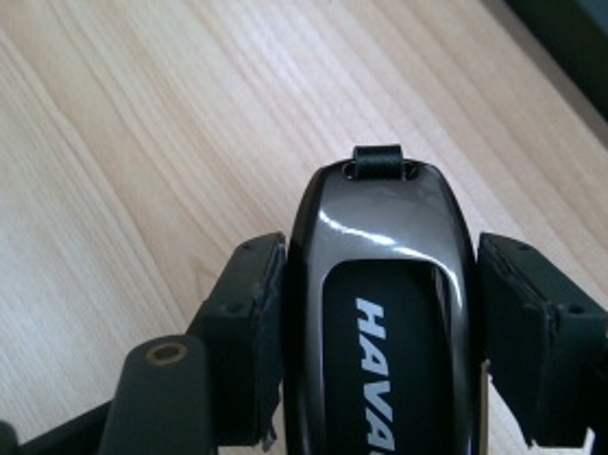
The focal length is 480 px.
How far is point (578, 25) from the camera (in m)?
0.173
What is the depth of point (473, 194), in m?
0.185
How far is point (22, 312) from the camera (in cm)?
17.5
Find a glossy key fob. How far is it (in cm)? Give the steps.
Pixel: (382, 336)
Edge pixels: (286, 324), (476, 324)
Size in pixels = 476 - 286 = 190 px
True size: about 3.5 cm
Depth = focal length * true size / size in pixels = 480 * 3.5 / 190 = 8.8 cm
